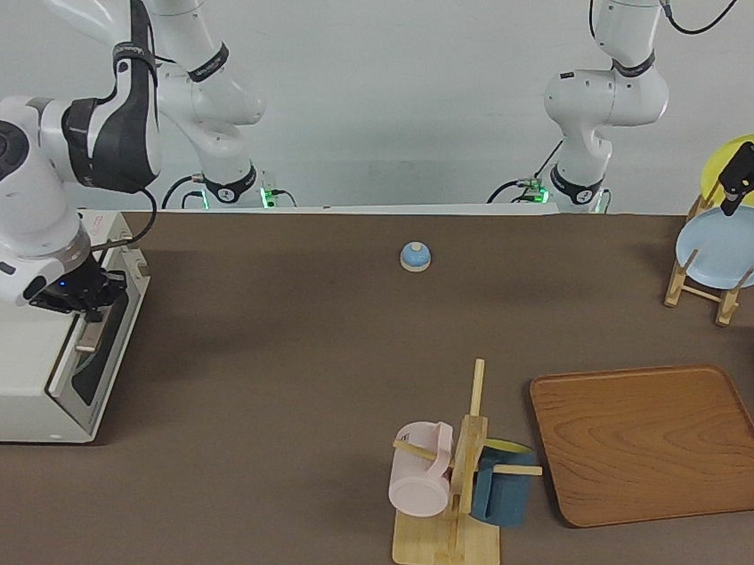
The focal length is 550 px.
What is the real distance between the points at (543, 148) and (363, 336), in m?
1.144
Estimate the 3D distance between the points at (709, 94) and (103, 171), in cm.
179.6
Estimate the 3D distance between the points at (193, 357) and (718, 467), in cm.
93.6
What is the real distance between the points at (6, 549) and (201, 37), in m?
0.900
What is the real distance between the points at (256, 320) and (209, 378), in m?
0.146
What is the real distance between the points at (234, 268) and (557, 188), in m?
0.775
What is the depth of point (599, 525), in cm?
84.5
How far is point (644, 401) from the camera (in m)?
0.973
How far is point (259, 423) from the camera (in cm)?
94.6
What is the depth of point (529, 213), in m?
1.257
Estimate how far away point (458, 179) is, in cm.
195.1
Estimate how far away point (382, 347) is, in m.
1.039
